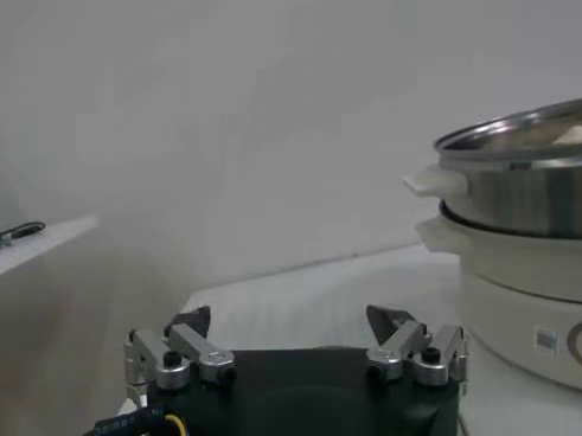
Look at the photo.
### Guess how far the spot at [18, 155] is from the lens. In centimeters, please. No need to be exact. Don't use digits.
seventy-five centimetres

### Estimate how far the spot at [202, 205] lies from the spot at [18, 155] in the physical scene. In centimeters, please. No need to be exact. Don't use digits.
thirty-eight centimetres

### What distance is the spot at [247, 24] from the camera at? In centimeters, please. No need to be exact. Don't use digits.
sixty-eight centimetres

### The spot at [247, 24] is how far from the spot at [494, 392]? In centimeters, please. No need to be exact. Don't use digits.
sixty-four centimetres

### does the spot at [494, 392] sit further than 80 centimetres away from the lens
no

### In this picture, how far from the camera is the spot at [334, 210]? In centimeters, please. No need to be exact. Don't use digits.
seventy-six centimetres

